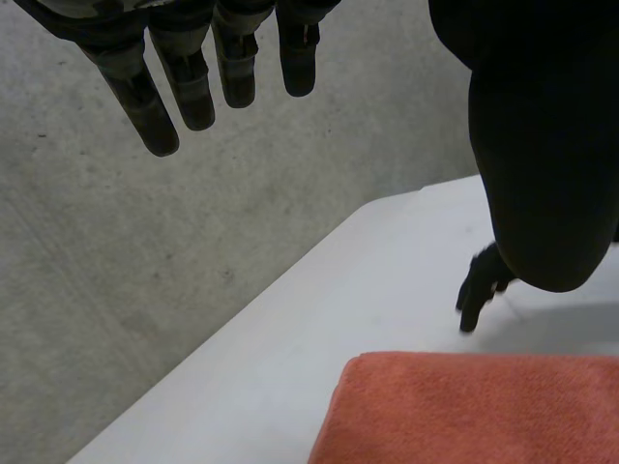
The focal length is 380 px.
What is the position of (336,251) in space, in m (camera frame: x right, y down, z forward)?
(0.052, 0.034, 0.780)

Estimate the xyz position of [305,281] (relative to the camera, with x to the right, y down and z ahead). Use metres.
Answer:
(-0.010, 0.087, 0.713)

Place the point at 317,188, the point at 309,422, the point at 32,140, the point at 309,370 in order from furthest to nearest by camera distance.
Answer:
the point at 317,188 → the point at 32,140 → the point at 309,370 → the point at 309,422

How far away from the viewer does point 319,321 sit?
545 mm

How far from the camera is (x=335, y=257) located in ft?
2.462

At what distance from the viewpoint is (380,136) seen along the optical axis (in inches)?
42.51

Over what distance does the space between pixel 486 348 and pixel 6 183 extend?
649 mm

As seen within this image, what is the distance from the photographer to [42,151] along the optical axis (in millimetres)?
564

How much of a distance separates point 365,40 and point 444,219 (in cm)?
68.8

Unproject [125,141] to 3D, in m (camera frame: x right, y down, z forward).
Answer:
(-0.314, -0.159, 0.641)

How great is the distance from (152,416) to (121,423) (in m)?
0.069

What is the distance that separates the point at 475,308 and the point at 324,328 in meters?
0.273

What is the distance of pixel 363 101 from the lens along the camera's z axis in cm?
104.6

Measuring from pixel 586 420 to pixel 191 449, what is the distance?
0.384 meters

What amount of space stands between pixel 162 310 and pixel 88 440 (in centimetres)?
21.4

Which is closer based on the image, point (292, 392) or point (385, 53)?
point (292, 392)

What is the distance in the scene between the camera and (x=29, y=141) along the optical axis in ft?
1.823

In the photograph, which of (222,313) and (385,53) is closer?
(222,313)

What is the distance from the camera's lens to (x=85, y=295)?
1.914ft

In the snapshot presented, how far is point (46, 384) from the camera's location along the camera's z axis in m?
0.542

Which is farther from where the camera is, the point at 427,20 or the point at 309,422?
the point at 427,20

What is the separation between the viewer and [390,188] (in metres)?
1.088

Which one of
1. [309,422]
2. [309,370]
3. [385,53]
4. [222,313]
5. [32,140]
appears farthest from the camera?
[385,53]
